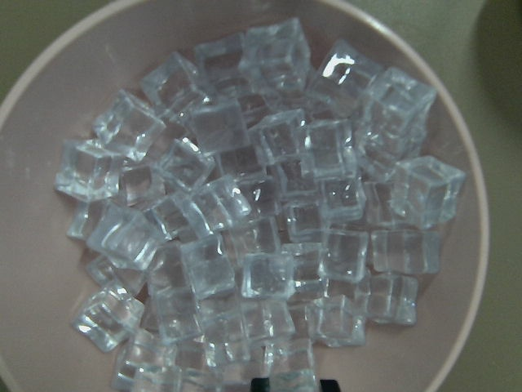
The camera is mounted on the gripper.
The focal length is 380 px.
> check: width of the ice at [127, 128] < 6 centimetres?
Yes.
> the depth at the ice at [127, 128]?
It's 17.6 centimetres away.
